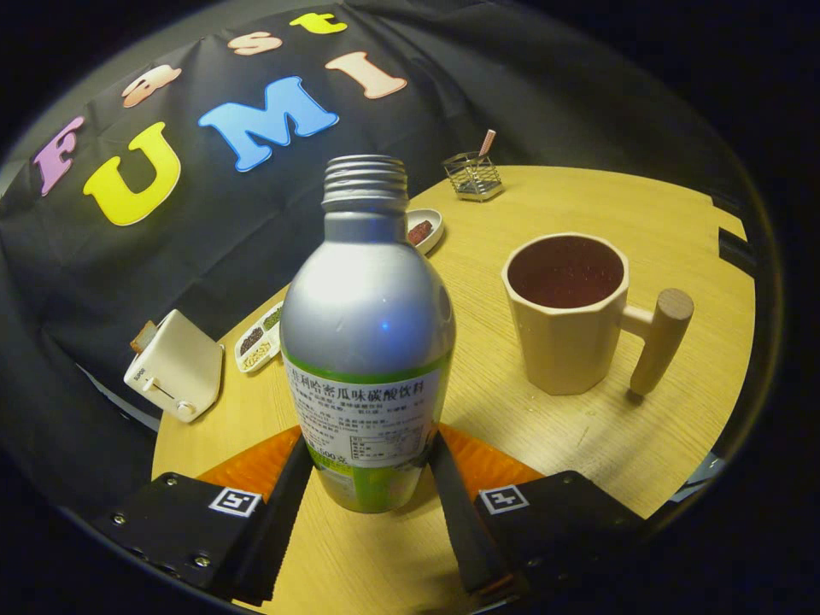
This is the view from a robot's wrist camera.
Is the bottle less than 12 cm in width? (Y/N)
Y

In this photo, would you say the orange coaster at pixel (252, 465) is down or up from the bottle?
down

